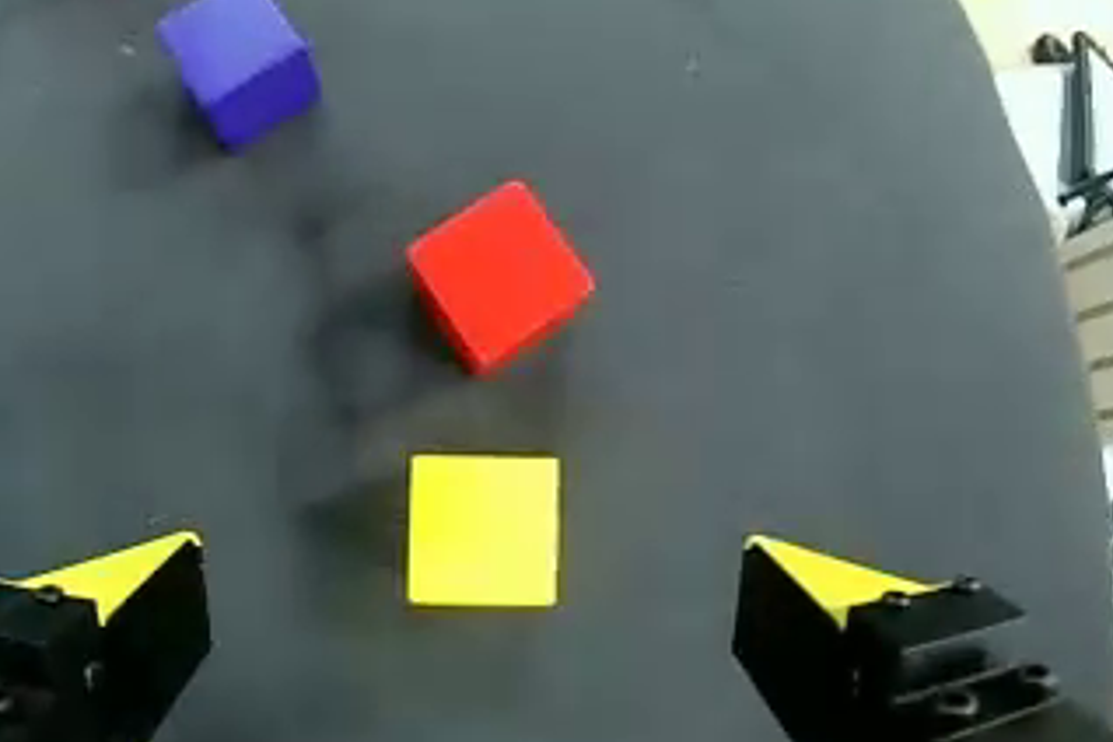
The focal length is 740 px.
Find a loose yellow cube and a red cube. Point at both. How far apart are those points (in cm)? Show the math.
Loose yellow cube: pixel (481, 533), depth ≈ 14.1 cm
Red cube: pixel (502, 274), depth ≈ 15.4 cm
Offset across the image ≈ 5.2 cm
Depth offset = 15.4 - 14.1 = 1.3 cm
Straight-line distance = sqrt(offset across the image^2 + depth offset^2) = sqrt(5.2^2 + 1.3^2) = 5.4 cm
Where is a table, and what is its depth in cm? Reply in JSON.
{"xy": [789, 57], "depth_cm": 20.6}
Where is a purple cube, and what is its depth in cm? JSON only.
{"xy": [236, 64], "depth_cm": 16.6}
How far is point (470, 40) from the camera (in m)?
0.204
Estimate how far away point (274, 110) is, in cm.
18.6
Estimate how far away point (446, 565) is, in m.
0.139
